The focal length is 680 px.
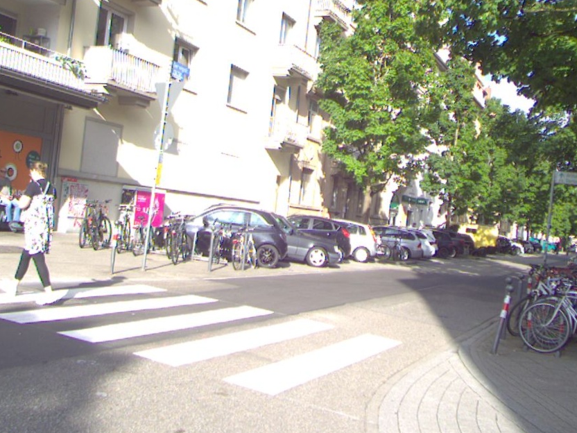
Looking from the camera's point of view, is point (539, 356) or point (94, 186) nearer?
point (539, 356)

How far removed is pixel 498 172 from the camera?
58.2m

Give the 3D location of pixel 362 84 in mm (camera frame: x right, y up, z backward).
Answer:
(2832, 4903, -26436)

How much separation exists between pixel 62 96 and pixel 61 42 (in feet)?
9.72

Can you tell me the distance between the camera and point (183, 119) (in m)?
24.6

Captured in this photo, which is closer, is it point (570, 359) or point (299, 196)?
point (570, 359)

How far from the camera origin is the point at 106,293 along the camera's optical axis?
9.84 metres

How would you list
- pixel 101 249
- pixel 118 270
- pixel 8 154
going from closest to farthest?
pixel 118 270 < pixel 101 249 < pixel 8 154

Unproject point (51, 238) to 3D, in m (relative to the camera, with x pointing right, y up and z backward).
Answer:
(-2.94, -0.26, -8.40)

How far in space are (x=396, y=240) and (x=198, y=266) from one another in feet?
55.8

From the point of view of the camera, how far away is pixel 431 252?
33.5m

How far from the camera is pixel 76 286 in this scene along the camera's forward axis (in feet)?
32.8

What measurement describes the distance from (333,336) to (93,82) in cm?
1347

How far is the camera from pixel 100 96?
1964 centimetres

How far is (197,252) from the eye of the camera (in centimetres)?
1682

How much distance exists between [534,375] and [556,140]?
25.6 metres

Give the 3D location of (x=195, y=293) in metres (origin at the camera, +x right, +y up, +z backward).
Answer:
(-1.54, -1.22, -11.25)

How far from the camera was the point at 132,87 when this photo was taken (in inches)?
807

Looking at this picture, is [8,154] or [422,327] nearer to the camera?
[422,327]

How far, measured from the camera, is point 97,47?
766 inches

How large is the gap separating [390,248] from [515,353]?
1912 cm

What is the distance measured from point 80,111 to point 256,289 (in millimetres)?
10086

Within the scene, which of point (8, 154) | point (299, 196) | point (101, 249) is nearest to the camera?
point (101, 249)
